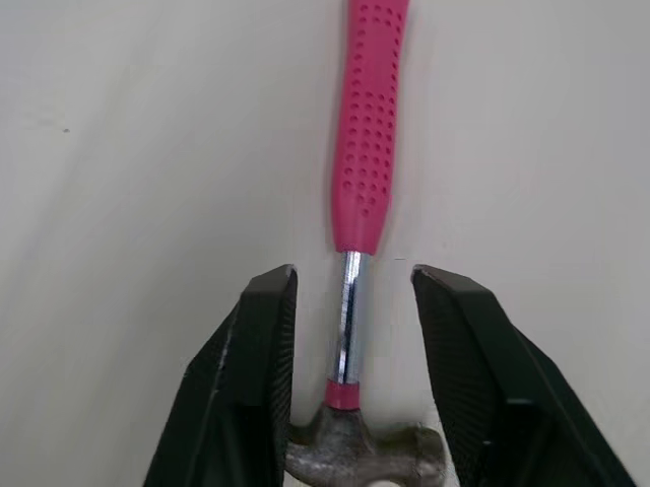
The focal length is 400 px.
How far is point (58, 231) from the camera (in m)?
0.13
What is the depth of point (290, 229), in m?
0.14
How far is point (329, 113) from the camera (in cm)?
14.4
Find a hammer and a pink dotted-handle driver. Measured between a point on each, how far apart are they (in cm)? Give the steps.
Hammer: pixel (332, 451), depth ≈ 11.8 cm
Pink dotted-handle driver: pixel (364, 161), depth ≈ 13.4 cm
Difference across the image ≈ 9.1 cm
Depth difference = 13.4 - 11.8 = 1.6 cm
Total distance = √(difference across the image² + depth difference²) = √(9.1² + 1.6²) = 9.2 cm
